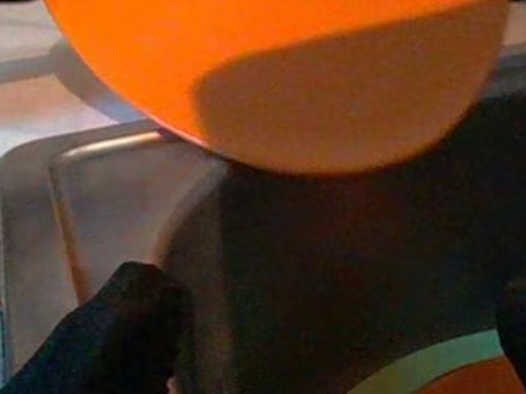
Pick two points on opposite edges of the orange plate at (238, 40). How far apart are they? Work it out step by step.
Real span ≈ 19.2 cm
Endpoints: (71, 40), (500, 40)
Span in the image = 500 − 71 = 429 px
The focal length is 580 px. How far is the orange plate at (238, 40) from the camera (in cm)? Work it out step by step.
Depth = focal length × real span / span in the image = 580 × 19.2 / 429 = 26.0 cm
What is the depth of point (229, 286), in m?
0.247
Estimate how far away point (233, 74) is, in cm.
24.5
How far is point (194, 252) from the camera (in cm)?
22.1
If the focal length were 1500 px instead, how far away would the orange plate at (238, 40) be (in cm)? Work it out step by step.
Depth = focal length × real span / span in the image = 1500 × 19.2 / 429 = 67.1 cm
